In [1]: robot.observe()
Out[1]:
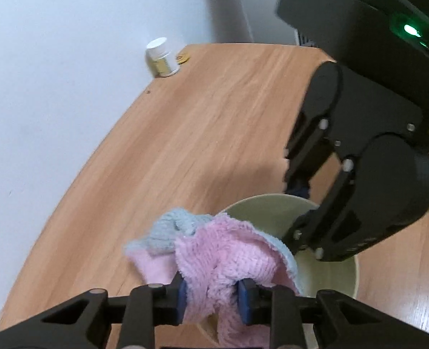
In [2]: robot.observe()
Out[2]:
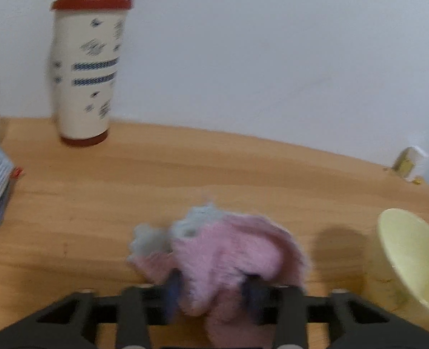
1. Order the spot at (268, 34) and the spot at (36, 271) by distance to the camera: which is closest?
spot at (36, 271)
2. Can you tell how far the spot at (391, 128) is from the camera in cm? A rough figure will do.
42
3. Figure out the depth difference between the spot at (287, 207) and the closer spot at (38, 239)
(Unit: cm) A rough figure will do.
10
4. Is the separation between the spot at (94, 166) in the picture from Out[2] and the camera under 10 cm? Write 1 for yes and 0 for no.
0
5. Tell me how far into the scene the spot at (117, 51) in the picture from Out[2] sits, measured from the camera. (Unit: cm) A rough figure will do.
27
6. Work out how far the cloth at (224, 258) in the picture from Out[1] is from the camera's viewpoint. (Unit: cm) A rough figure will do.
13
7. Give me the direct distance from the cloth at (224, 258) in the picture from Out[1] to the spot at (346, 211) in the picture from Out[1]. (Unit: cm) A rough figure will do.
7
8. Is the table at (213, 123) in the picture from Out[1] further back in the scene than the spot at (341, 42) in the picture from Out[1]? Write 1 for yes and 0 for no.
1
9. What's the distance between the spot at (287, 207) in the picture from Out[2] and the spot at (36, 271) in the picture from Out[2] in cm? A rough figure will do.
26
